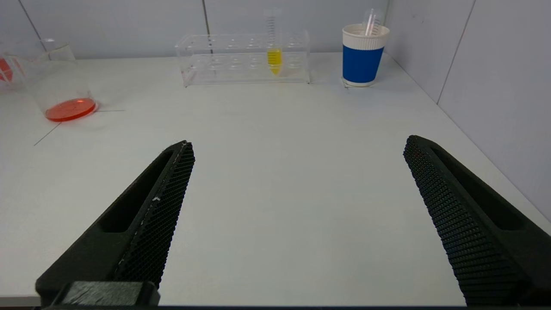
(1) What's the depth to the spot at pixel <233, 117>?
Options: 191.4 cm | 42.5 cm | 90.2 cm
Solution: 42.5 cm
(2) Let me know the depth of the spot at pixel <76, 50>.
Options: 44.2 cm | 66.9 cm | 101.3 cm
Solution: 66.9 cm
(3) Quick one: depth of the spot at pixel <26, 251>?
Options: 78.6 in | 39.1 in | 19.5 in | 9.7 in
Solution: 9.7 in
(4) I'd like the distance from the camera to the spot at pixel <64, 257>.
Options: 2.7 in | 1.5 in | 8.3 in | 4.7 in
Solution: 2.7 in
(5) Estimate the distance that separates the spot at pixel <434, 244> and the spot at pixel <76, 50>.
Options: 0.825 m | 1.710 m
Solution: 0.825 m
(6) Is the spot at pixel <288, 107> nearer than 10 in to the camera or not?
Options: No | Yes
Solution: No
